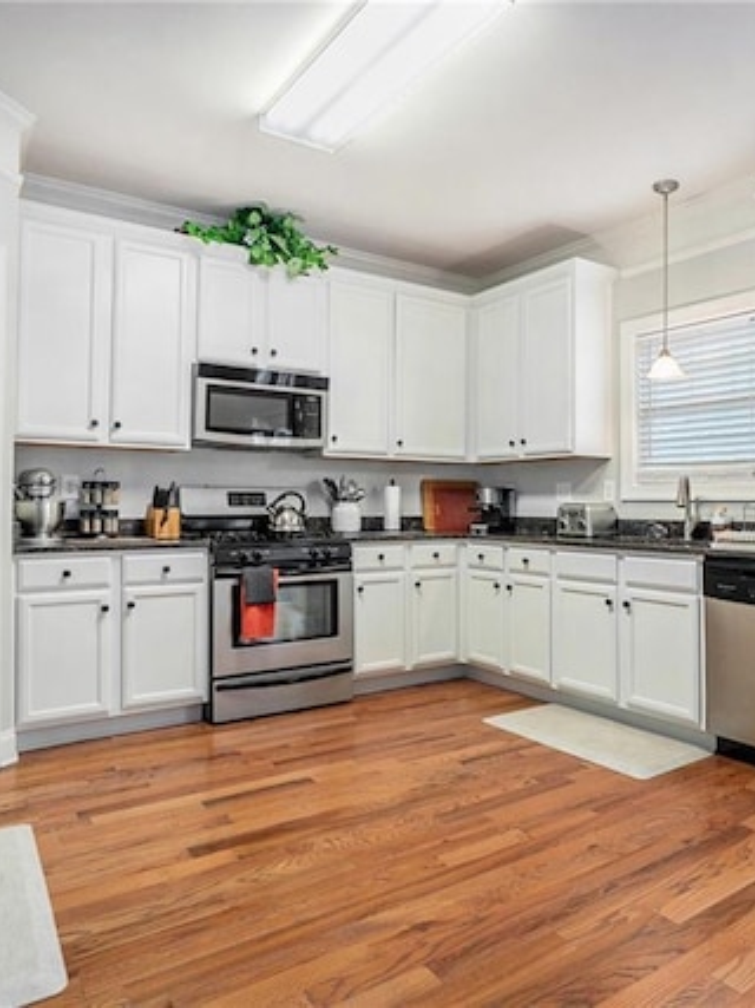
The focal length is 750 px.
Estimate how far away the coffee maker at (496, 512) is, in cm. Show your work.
Edge pixels: (493, 485), (493, 533)
Real span ~ 33.2 cm
Span in the image = 533 - 485 = 48 px
Depth = focal length * real span / span in the image = 750 * 33.2 / 48 = 518.8 cm
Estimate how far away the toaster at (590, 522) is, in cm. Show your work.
Edge pixels: (556, 519), (618, 519)
Real span ~ 35.7 cm
Span in the image = 618 - 556 = 62 px
Depth = focal length * real span / span in the image = 750 * 35.7 / 62 = 431.9 cm
